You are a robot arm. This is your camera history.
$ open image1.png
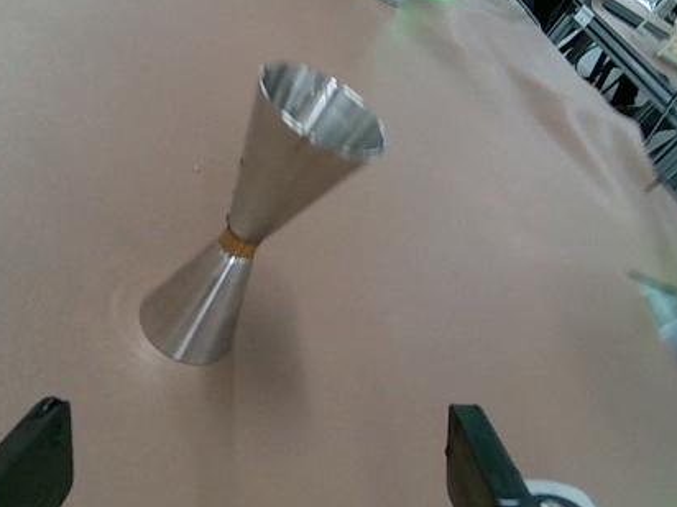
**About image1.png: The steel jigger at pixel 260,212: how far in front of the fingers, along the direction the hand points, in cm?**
~6.3 cm.

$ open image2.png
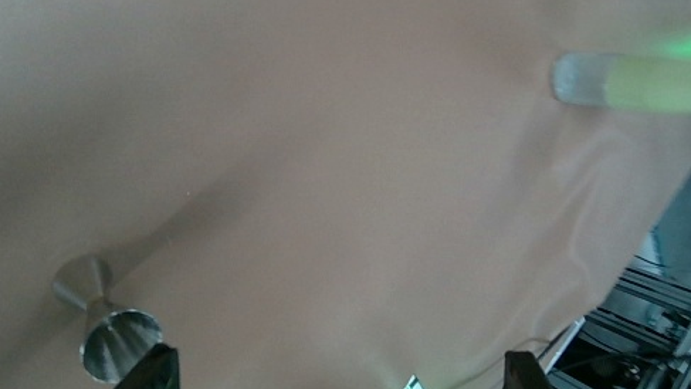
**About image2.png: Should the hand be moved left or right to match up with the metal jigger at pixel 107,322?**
Left.

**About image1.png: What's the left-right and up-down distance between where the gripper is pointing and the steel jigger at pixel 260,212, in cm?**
Left 0.5 cm, then up 4.4 cm.

